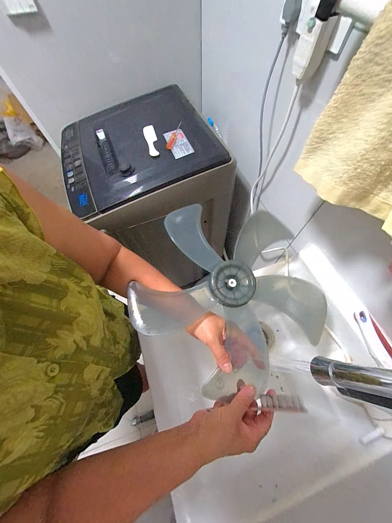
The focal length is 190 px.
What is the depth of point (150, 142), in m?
0.588
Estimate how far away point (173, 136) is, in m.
0.586
